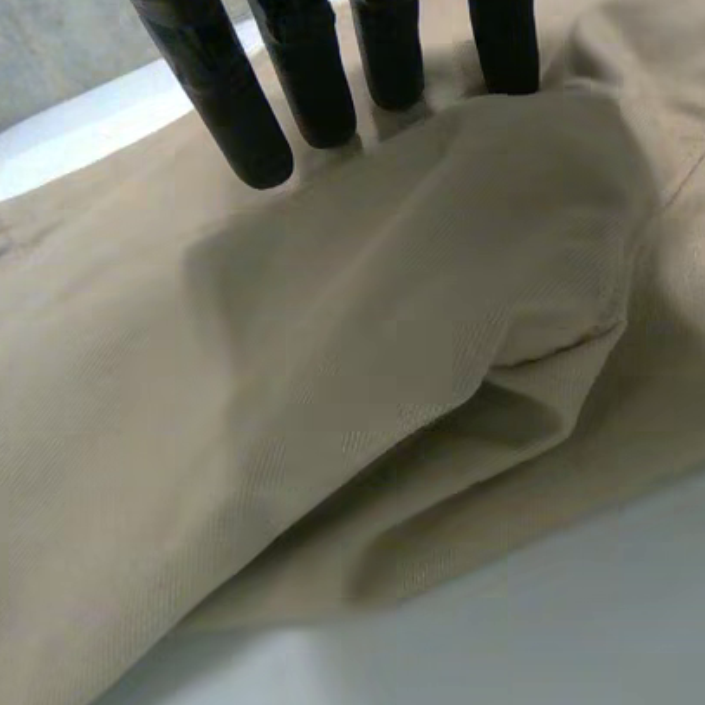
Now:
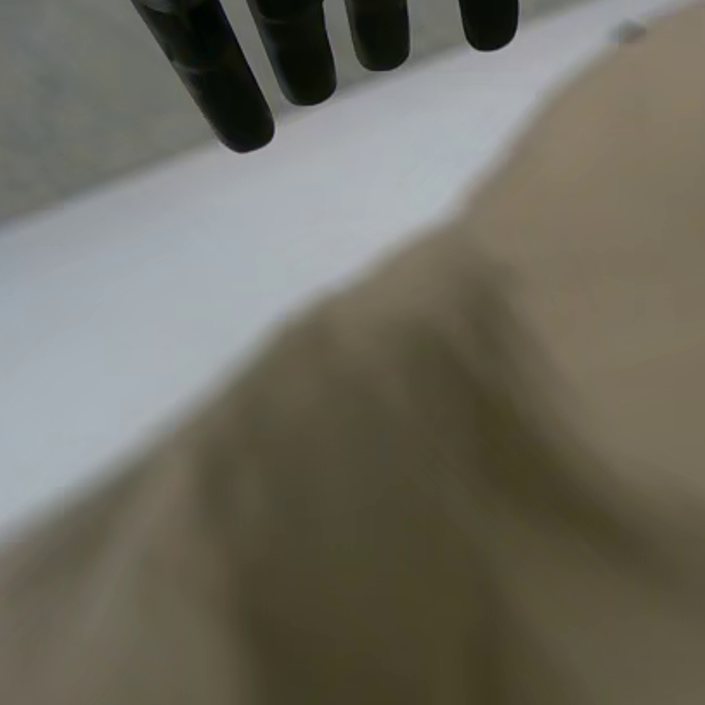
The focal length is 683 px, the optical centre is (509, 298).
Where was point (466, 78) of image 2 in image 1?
out of view
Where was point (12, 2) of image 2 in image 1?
out of view
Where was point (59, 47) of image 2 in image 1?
out of view
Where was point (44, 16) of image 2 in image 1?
out of view
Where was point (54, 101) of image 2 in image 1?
out of view
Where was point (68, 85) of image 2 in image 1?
out of view
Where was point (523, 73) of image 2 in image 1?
out of view
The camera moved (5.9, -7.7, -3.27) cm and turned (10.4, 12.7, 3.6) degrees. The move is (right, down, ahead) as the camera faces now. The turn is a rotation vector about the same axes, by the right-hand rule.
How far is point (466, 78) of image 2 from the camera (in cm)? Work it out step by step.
In image 1: out of view, so can't triangulate
Estimated depth ≈ 72.5 cm
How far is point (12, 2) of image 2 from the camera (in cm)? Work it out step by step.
In image 1: out of view, so can't triangulate
Estimated depth ≈ 55.7 cm
